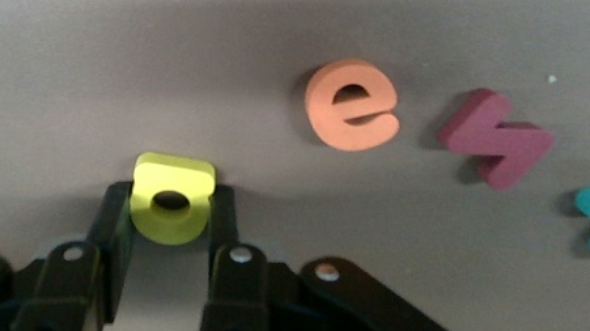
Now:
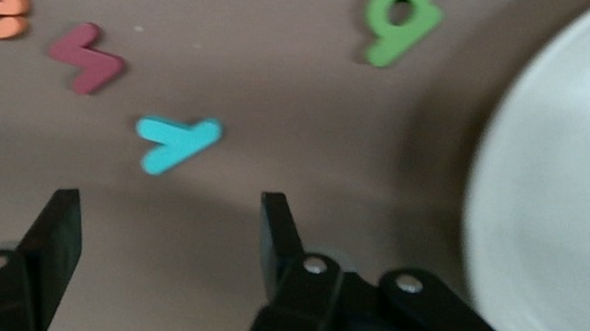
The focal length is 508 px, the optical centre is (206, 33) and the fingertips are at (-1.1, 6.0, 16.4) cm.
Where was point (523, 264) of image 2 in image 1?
out of view
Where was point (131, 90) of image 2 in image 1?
[554, 162]
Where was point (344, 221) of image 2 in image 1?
out of view
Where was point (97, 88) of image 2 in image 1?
[522, 174]
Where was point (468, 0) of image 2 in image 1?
out of view
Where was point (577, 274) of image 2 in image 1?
out of view
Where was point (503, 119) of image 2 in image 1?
out of view
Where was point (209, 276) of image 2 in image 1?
out of view
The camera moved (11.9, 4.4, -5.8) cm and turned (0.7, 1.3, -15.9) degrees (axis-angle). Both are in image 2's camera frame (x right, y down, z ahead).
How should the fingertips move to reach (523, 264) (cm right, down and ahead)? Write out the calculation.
In image 1: out of view, so can't triangulate
Estimated depth ≈ 20.1 cm
Right of the camera ≈ 12.7 cm
Down from the camera ≈ 9.3 cm
Offset = (right, down, depth) - fingertips = (12.7, 9.3, 20.1) - (-1.1, 6.0, 16.4) = (13.8, 3.3, 3.7) cm
Would the fingertips close on that exact spot? no
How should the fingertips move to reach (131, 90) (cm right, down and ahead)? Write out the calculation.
In image 1: (554, 162)
Lens distortion: small
With the camera's turn undone = (554, 162) rotated by (-0.7, -1.3, 15.9) degrees = (490, 255)
Shift in x = 490 - 131 = 359 px
Pixels from centre = 490 - 206 = 284 px
Depth = (focal length × move right - pixels from centre × move ahead) / shift = (508 × 11.9 - 284 × (-5.8)) / 359 = (6045.2 - (-1647.2)) / 359 = 7692.4 / 359 = 21.4 cm
Right of the camera = (x - centre x) × depth / focal length = (131 - 206) × 21.4 / 508 = -3.2 cm
Down from the camera = (y - centre y) × depth / focal length = (90 - 33) × 21.4 / 508 = 2.4 cm
Offset = (right, down, depth) - fingertips = (-3.2, 2.4, 21.4) - (-1.1, 6.0, 16.4) = (-2.1, -3.6, 5.0) cm
Would the fingertips close on that exact spot? no
